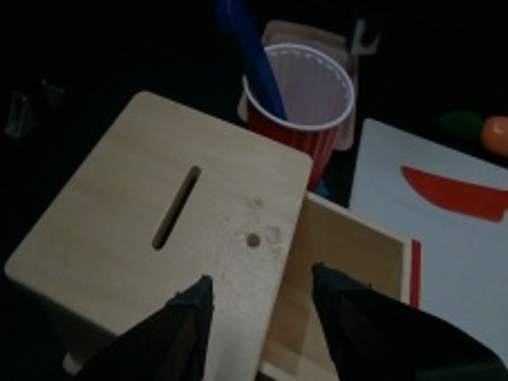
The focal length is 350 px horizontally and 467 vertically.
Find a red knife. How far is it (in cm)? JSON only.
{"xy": [482, 200], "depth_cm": 36.6}
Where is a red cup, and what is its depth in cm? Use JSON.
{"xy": [316, 93], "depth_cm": 31.6}
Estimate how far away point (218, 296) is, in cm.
18.0
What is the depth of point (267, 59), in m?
0.28
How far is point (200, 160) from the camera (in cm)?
22.6
